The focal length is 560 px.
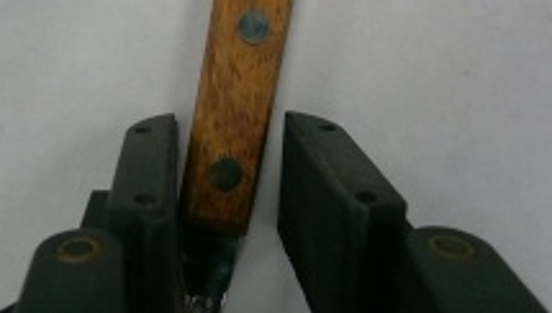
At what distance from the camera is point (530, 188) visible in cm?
12.1

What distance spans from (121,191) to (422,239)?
38 millimetres

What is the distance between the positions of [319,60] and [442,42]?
25 millimetres

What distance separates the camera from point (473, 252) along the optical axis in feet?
0.238

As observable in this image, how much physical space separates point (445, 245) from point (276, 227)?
4.4cm

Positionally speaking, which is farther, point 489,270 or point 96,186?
point 96,186

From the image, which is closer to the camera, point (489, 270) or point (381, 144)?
point (489, 270)

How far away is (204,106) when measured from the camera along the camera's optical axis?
9.9 cm

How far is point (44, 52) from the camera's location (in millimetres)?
103

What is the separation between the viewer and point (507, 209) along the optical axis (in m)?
0.120

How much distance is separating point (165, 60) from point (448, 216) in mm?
64

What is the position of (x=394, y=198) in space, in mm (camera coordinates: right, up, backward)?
(14, -5, -74)

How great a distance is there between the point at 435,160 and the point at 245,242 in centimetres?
4.1

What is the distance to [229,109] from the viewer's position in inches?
3.90

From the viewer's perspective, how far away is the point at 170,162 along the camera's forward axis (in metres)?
0.080

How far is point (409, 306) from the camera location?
70 millimetres

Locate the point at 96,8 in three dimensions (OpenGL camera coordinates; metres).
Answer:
(-0.035, 0.029, -0.104)

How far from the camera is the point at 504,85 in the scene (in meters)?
0.119

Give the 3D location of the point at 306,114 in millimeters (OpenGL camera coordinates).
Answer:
(5, 8, -110)

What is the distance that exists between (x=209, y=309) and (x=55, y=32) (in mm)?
60

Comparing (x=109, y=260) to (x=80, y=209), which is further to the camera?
(x=80, y=209)
